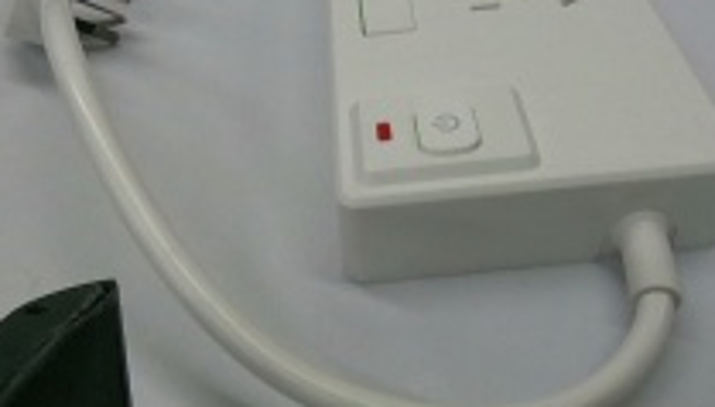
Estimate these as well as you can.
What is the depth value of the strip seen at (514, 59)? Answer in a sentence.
I'd estimate 18.3 centimetres.
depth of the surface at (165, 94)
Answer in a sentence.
That's 22.9 centimetres.
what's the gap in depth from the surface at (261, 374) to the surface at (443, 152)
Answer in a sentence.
The surface at (443, 152) is farther by 2.7 centimetres.
